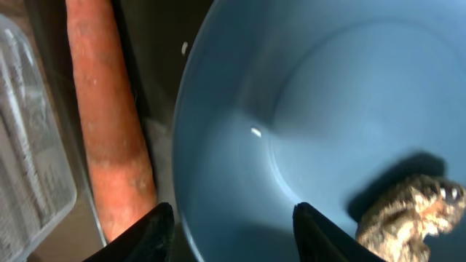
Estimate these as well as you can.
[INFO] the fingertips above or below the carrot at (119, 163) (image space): Below
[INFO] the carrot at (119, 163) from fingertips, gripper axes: Left: 5.2 cm, up: 1.1 cm, forward: 2.0 cm
